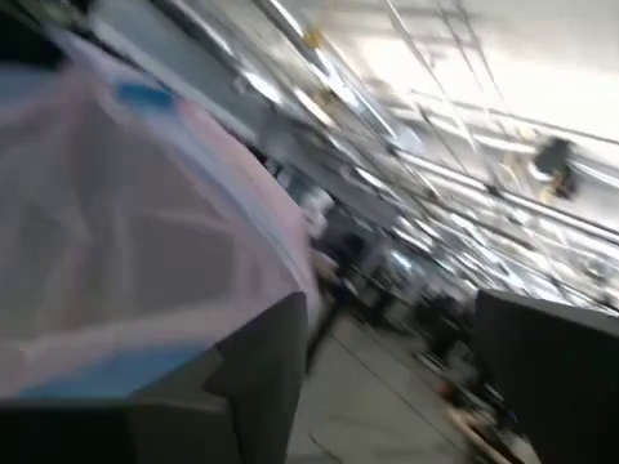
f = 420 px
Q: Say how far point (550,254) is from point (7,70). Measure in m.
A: roughly 5.310 m
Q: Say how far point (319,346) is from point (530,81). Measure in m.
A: roughly 3.102 m
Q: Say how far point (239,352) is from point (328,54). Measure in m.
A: roughly 4.648 m
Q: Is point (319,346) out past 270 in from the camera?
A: No
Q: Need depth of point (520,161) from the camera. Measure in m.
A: 3.937 m, roughly.
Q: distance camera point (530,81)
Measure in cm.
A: 303.9 cm or so.
